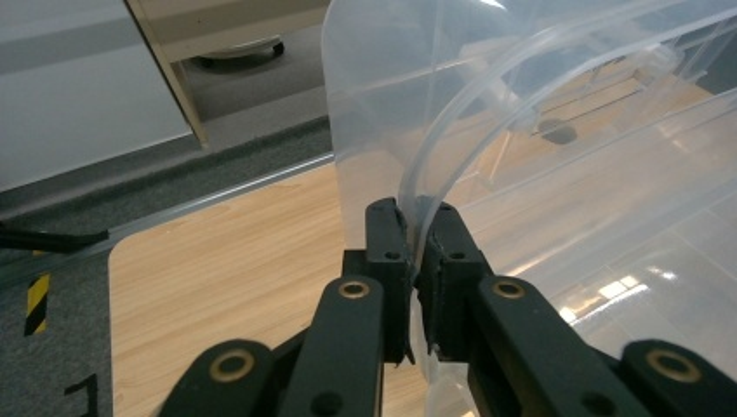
Find the depth of the point at (80, 25). (in cm) Approx. 99.6 centimetres
how far away is the point at (75, 268) from the camera in this shot
(in cm) Approx. 109.3 centimetres
Camera distance of the point at (235, 87) in cm? Approx. 163.2 centimetres
